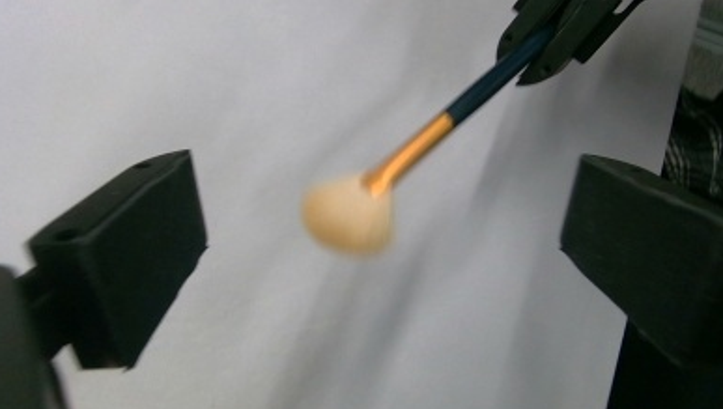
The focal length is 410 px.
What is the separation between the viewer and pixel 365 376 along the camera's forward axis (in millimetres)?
170

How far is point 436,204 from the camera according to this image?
198mm

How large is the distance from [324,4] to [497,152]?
132mm

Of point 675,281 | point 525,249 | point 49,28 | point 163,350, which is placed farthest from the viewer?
point 49,28

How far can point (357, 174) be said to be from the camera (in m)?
0.202

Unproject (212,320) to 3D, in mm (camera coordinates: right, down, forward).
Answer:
(-65, 50, 175)

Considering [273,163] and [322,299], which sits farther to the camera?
[273,163]

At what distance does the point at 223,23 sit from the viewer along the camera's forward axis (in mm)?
231

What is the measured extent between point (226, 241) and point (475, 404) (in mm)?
130

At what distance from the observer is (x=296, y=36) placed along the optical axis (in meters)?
0.230

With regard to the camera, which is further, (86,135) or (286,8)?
(286,8)

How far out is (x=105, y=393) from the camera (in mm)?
164

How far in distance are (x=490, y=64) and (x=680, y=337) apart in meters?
0.194

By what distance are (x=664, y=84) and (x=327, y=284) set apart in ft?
0.717

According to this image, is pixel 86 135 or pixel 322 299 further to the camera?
pixel 86 135

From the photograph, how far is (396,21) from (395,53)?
0.023 metres

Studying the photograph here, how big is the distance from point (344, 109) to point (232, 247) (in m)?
0.091

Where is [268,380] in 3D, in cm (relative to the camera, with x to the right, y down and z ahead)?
(-3.9, 7.3, 16.8)

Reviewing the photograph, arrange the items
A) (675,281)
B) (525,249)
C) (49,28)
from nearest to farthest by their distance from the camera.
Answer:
(675,281)
(525,249)
(49,28)

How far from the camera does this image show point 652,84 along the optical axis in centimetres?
22.8

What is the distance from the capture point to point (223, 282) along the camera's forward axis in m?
0.181

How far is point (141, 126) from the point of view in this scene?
207mm

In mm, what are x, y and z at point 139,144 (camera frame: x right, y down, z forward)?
(-112, -30, 203)
